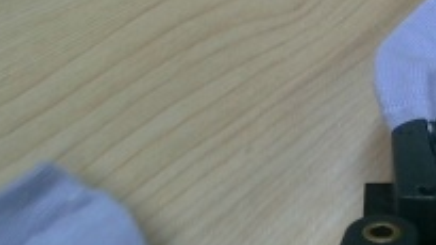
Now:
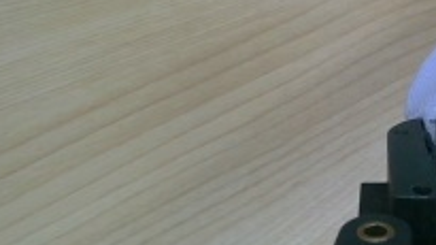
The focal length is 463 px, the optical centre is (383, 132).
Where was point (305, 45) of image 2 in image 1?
[39, 131]
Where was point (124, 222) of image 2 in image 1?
out of view
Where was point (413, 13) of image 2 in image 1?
[203, 54]
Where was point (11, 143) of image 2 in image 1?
out of view
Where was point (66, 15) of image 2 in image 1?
out of view
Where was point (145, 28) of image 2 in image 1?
out of view
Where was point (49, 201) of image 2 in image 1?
out of view
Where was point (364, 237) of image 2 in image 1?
on the gripper
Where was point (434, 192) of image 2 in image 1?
on the gripper
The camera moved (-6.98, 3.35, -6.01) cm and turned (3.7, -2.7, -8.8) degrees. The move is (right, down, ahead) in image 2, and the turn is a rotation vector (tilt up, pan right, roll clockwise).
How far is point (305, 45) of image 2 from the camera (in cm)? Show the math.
Same point in image 1: (39, 131)
Lens distortion: small
Corrected for the turn = (39, 131) rotated by (-3.7, 2.7, 8.8) degrees = (74, 111)
Disparity in x = 74 - 305 = -231 px
Pixels from centre = 74 - 383 = -309 px
Depth = (focal length * move right - pixels from centre * move ahead) / disparity = (463 * (-6.98) - (-309) * (-6.01)) / (-231) = (-3231.74 - 1857.09) / (-231) = -5088.83 / (-231) = 22.0 cm
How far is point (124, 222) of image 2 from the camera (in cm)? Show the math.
Same point in image 1: out of view, so can't triangulate
Depth ≈ 17.0 cm
